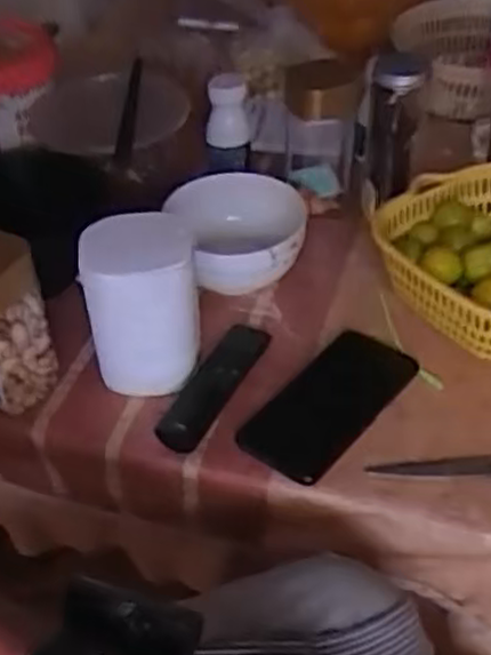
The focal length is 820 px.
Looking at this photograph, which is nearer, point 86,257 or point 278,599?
point 278,599

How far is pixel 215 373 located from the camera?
2.196 ft

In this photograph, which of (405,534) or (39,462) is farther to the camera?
(39,462)

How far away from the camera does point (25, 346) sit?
649 millimetres

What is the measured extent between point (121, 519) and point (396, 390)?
10.39 inches

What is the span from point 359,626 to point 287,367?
0.871 ft

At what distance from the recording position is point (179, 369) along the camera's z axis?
0.65 m

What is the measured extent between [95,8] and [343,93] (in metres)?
0.59

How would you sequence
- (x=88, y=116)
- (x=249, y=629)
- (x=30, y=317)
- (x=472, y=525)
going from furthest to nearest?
1. (x=88, y=116)
2. (x=30, y=317)
3. (x=472, y=525)
4. (x=249, y=629)

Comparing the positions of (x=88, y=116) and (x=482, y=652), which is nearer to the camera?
(x=482, y=652)

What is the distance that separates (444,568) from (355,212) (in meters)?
0.40

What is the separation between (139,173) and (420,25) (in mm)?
483

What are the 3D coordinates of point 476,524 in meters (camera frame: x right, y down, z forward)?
(0.165, 0.141, 0.587)

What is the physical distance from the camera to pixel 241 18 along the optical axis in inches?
45.41

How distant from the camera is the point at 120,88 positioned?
0.84 metres

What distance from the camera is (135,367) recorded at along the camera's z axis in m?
0.66

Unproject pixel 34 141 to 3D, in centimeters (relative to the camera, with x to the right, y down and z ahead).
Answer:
(-22.4, -19.7, 86.9)

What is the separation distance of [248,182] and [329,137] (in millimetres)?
198

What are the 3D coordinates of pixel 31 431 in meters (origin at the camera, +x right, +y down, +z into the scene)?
(-0.177, 0.086, 0.661)

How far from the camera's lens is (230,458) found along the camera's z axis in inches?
24.74

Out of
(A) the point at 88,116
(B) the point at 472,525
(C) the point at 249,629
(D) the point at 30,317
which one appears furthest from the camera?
(A) the point at 88,116

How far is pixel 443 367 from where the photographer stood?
731 mm

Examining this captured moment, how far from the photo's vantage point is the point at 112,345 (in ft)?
2.16
